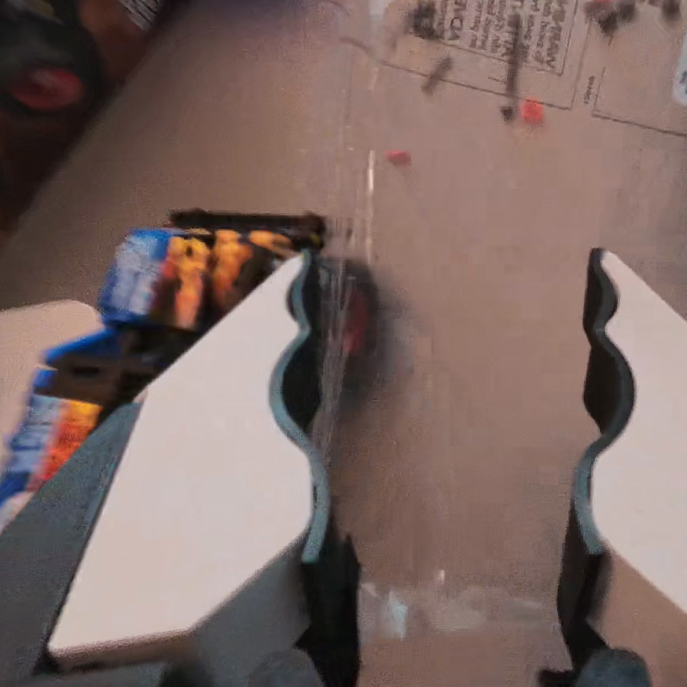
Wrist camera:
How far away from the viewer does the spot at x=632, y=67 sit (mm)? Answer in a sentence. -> The z-distance from the camera to the spot at x=632, y=67 is 154 mm.
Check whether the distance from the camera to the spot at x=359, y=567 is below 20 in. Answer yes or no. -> Yes
